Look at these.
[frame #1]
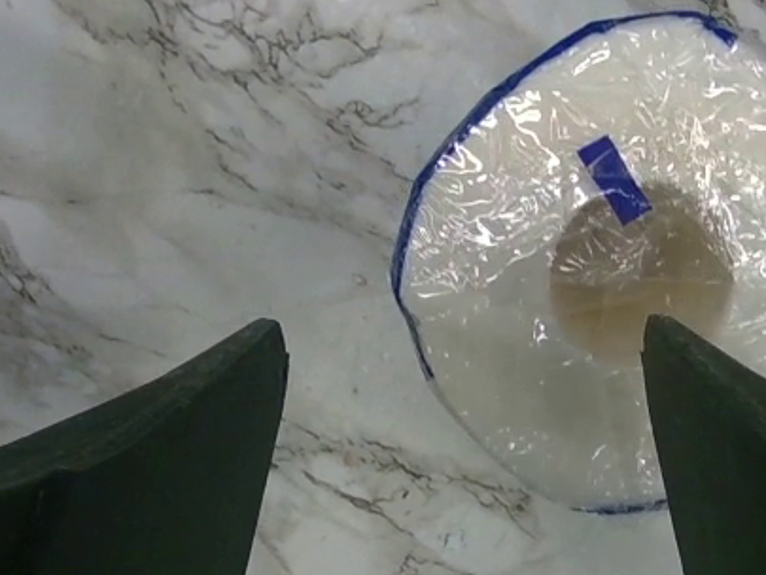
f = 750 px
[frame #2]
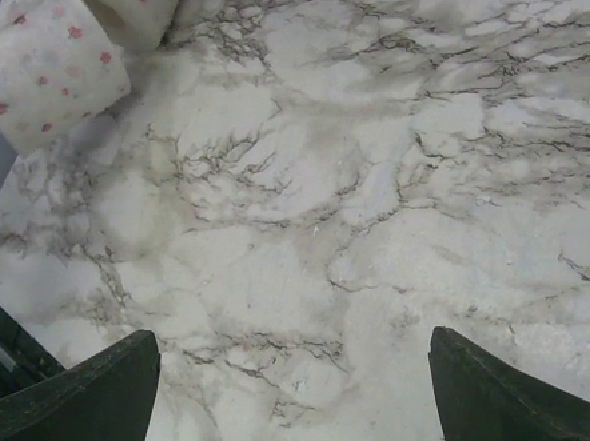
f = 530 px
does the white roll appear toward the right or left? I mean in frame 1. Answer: right
